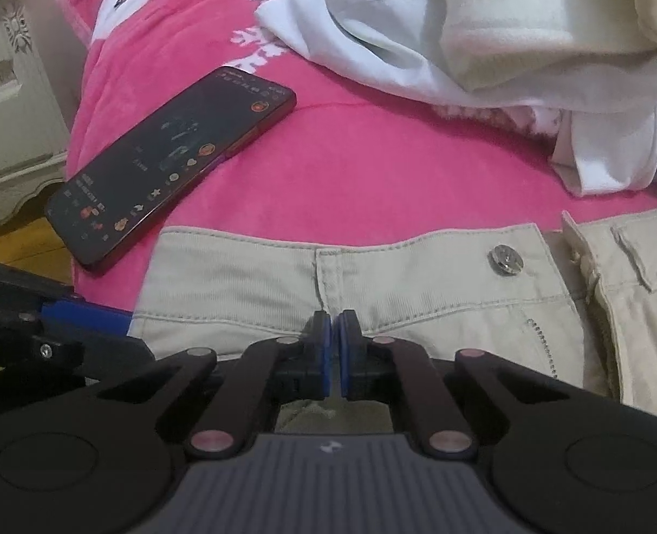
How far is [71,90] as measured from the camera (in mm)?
565

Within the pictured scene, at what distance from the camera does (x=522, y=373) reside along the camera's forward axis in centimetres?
8.0

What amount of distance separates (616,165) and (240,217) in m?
0.25

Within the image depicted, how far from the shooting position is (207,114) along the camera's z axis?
0.24 m

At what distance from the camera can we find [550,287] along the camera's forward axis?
0.19m

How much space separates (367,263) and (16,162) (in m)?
0.74

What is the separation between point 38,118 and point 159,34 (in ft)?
1.30

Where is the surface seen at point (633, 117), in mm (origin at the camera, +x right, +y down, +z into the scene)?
(199, -93, 194)

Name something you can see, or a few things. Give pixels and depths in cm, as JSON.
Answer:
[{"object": "pink blanket", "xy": [378, 164], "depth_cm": 23.8}, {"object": "dark phone", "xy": [166, 164], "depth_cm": 21.5}]

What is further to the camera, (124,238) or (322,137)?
(322,137)

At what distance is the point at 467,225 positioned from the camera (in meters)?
0.22

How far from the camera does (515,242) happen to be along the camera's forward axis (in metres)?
0.20

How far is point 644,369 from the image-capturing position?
15.9cm

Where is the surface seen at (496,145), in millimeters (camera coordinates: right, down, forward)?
(119, -84, 258)

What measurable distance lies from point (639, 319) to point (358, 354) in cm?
18.1

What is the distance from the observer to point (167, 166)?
0.21 m

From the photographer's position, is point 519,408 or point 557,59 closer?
point 519,408

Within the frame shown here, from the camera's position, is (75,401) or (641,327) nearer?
(75,401)
